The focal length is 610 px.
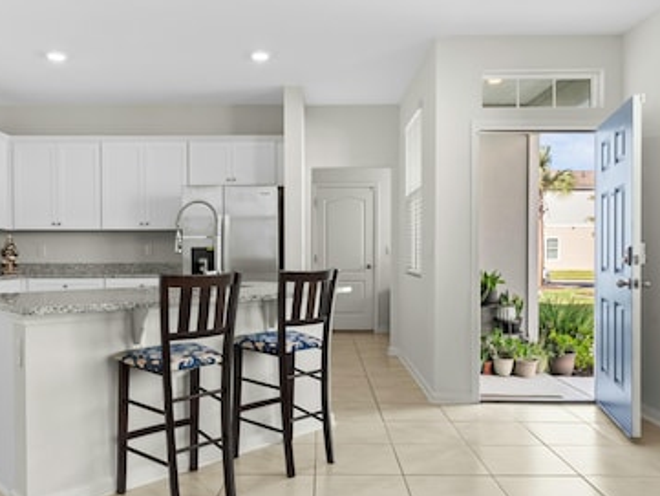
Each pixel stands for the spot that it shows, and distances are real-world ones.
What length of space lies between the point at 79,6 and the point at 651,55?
147 inches

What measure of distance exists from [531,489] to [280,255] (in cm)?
344

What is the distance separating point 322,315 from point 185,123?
12.5ft

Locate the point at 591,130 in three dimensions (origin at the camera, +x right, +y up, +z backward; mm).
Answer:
(1885, 843, -4490)

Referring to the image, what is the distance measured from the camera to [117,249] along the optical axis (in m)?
6.31

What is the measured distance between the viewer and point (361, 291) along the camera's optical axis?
816 centimetres

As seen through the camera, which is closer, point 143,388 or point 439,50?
point 143,388

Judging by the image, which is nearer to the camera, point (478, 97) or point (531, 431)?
point (531, 431)

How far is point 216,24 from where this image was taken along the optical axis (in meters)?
4.20

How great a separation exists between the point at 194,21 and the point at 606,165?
9.65 feet

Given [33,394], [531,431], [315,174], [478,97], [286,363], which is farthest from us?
[315,174]

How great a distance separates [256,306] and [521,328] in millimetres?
3832

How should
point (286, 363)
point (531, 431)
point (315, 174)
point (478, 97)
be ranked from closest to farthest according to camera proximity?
1. point (286, 363)
2. point (531, 431)
3. point (478, 97)
4. point (315, 174)

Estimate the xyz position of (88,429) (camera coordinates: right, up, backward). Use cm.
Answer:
(-106, -80, -261)

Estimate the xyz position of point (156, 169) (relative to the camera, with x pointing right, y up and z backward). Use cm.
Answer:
(-175, 79, -607)

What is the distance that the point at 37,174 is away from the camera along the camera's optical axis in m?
6.00

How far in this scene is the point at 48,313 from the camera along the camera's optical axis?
2402 mm

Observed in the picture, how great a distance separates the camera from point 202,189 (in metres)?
5.80

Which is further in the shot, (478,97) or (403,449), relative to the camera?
(478,97)

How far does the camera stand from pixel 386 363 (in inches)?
236

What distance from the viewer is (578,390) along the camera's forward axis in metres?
4.89

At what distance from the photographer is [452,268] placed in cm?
448

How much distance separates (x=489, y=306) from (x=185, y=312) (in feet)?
14.1
